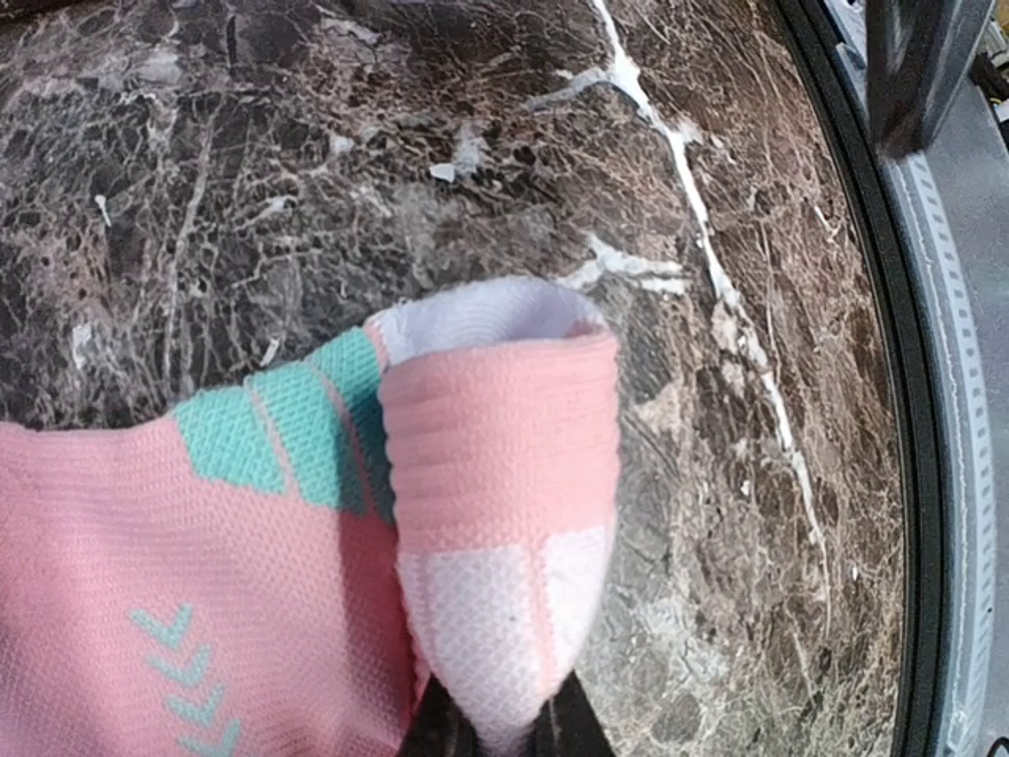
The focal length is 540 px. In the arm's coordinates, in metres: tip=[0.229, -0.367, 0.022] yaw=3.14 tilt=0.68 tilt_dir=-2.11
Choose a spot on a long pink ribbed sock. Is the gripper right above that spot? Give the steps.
Long pink ribbed sock: at (205, 600)
Spot straight below the gripper: (479, 646)
Gap right in the image ≈ -0.053 m
Gap up in the image ≈ 0.016 m
Image right, in the arm's axes = (cos(yaw), sin(yaw)) = (cos(3.14), sin(3.14)) = (-1.000, 0.002)
Image up, in the arm's axes = (-sin(yaw), cos(yaw)) = (-0.002, -1.000)
Move = gap right × image right + gap up × image up = -0.053 × (-1.000, 0.002) + 0.016 × (-0.002, -1.000) = (0.053, -0.016) m
New position = tip + move = (0.229, -0.367) + (0.053, -0.016) = (0.282, -0.383) m
Distance to move = √(0.053² + (-0.016)²) = 0.055 m
Lined up (within 0.02 m)? 0.055 ≥ 0.02, so no
